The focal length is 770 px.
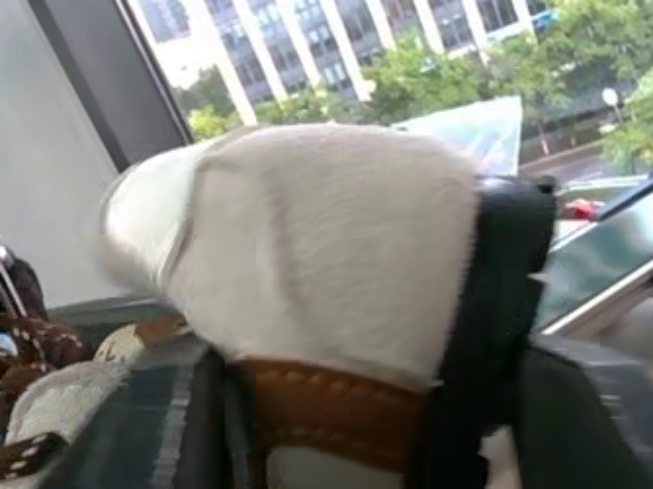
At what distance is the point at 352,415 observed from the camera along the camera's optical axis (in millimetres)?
91

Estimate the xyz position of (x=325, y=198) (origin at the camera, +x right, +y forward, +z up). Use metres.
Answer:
(0.000, 0.092, 0.005)

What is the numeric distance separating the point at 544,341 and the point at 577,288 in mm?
430

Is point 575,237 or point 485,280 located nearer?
point 485,280

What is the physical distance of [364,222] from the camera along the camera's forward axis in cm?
9.1

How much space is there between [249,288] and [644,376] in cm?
4.6

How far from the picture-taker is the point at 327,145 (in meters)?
0.10

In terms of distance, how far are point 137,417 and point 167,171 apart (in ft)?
0.14

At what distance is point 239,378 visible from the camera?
9.4cm

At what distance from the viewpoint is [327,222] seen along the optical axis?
0.09 metres

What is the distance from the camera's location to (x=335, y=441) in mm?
92

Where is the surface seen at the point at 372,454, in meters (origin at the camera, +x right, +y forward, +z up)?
(0.006, 0.092, -0.026)

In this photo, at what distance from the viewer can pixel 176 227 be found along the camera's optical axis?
0.10 metres

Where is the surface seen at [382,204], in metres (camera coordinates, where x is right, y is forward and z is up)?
(0.006, 0.091, 0.004)

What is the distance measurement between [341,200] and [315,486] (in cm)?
3.5

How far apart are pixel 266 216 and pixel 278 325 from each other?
0.01 meters

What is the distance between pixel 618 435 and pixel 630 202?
573mm

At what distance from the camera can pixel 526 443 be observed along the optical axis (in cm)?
9.2

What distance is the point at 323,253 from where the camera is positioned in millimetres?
91

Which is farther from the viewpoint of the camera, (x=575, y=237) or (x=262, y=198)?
(x=575, y=237)
